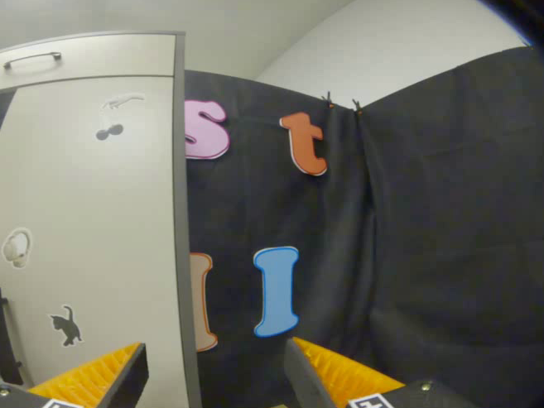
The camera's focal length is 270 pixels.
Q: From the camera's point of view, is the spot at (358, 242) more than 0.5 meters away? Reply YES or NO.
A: YES.
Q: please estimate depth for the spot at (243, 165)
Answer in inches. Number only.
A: 31.6
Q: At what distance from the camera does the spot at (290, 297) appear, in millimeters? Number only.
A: 802
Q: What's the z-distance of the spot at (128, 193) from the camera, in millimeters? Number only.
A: 278
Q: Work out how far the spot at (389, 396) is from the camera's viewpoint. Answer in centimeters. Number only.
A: 6.7
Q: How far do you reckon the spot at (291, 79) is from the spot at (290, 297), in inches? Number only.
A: 69.0
